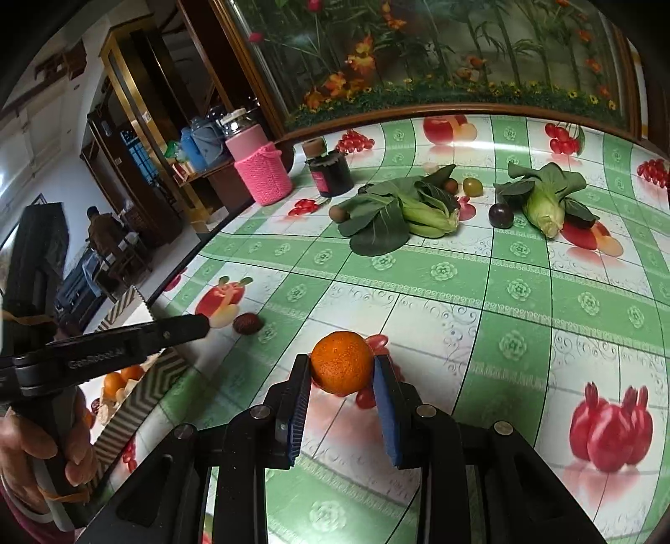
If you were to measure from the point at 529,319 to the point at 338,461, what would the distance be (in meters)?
0.165

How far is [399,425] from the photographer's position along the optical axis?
0.072 m

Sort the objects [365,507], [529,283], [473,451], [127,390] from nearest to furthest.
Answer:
1. [473,451]
2. [365,507]
3. [529,283]
4. [127,390]

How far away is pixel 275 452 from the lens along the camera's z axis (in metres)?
0.066

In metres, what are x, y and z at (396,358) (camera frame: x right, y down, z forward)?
(0.041, 0.042, 0.172)

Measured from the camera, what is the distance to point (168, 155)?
1.406 meters

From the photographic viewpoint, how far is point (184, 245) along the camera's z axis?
108.35 inches

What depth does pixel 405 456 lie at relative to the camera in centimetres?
6.3

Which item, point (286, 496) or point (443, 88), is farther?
point (443, 88)

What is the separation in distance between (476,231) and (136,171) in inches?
156.60

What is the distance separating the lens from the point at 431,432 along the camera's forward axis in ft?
0.217

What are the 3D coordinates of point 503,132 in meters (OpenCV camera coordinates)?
(0.255, -0.253, 0.274)

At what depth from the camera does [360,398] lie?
6.36 inches

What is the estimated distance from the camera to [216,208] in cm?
191.3

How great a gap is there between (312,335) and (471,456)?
0.534 ft

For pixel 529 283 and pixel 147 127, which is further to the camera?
pixel 147 127

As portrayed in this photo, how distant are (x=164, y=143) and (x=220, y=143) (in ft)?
2.291

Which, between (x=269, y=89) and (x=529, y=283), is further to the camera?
(x=269, y=89)

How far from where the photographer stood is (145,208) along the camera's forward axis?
2.696 metres

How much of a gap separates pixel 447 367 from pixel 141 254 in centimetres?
374.4

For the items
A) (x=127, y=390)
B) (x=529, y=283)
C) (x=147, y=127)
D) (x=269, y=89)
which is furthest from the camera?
(x=147, y=127)

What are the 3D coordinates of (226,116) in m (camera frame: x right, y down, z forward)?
(-0.183, -0.300, 0.323)

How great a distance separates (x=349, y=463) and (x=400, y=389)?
0.262 feet
